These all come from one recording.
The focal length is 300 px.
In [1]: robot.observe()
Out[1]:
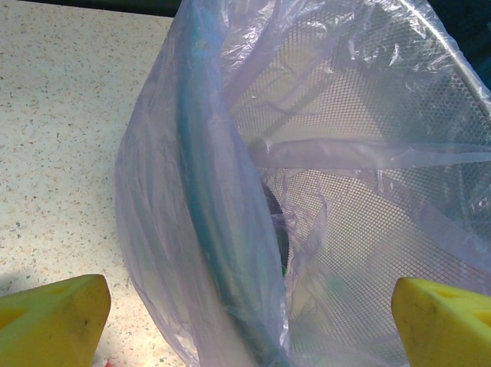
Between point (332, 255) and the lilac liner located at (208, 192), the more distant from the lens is point (332, 255).
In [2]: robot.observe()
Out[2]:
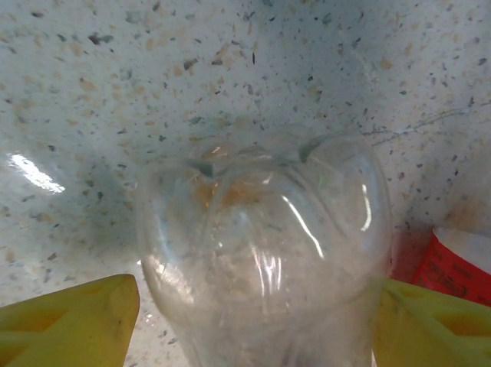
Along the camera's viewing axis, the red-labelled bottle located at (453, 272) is 110 mm out.
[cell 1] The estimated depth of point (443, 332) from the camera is 70 mm.
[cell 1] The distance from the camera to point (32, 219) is 294 mm.
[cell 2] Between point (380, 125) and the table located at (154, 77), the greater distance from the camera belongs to point (380, 125).
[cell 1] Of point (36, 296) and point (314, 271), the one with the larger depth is point (314, 271).
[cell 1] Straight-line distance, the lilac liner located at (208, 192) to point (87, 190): 293 mm.
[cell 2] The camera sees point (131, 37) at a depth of 86 mm.
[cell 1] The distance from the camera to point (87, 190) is 327 mm.
